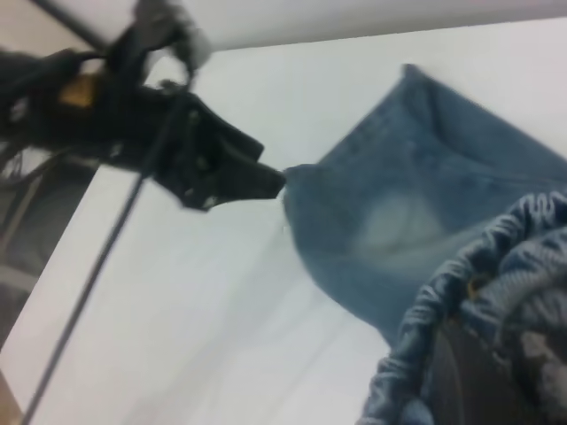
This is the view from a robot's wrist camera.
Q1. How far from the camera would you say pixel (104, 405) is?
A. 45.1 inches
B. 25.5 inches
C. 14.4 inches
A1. B

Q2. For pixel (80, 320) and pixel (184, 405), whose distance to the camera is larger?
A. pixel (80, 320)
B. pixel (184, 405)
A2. A

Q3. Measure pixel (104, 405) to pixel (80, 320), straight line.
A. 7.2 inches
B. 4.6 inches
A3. A

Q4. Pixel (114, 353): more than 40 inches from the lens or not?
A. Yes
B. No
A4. B

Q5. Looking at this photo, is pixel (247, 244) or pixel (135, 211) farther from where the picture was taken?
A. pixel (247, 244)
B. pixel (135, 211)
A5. B

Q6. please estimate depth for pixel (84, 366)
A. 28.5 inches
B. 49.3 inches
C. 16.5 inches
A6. A

